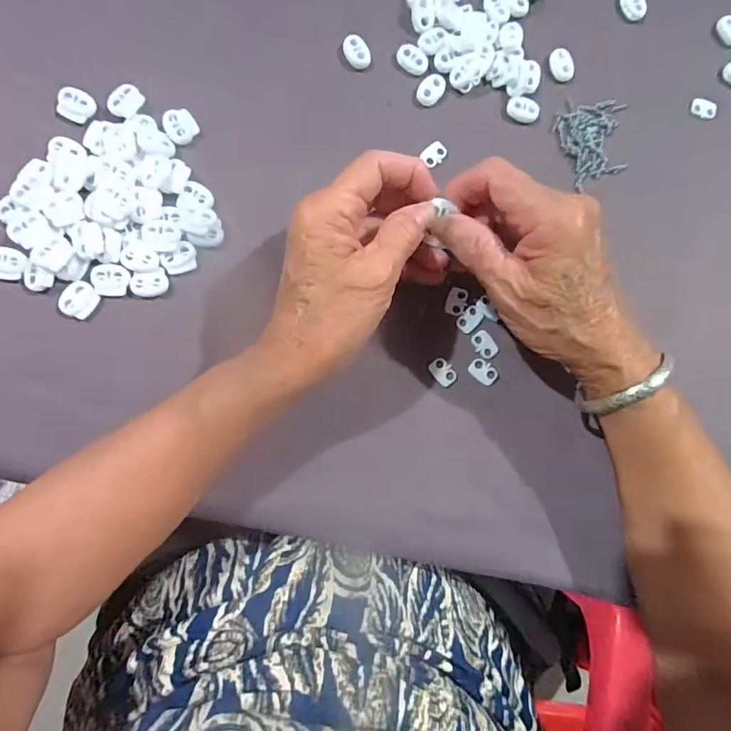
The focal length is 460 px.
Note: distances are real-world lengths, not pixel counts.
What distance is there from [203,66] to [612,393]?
589 mm

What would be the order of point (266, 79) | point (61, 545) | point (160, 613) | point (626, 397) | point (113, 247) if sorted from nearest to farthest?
point (61, 545)
point (626, 397)
point (113, 247)
point (160, 613)
point (266, 79)

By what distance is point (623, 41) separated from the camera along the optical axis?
1.798 ft

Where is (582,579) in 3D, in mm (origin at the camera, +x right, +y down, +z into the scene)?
(141, 139, 297)

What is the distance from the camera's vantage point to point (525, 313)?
0.237 meters

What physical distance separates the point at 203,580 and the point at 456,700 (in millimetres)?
173

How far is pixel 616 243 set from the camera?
573mm

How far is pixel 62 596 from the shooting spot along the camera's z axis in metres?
0.229

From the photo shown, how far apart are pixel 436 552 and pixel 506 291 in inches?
6.77

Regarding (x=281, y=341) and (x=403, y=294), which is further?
(x=403, y=294)

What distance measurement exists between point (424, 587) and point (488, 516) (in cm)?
6.4

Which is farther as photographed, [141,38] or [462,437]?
[141,38]

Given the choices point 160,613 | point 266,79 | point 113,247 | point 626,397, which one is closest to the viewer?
point 626,397

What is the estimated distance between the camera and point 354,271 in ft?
0.713

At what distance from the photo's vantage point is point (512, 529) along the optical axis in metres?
0.298

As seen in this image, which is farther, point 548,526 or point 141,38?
point 141,38

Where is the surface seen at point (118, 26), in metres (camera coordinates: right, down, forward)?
(-0.255, -0.350, 0.471)

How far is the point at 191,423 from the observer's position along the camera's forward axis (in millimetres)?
226

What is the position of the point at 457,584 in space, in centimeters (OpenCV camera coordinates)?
(6.7, 15.9, 33.0)

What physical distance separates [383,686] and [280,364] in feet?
0.565

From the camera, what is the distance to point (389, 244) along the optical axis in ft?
0.740

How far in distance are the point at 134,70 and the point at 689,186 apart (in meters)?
0.618

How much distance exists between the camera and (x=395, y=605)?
11.04 inches
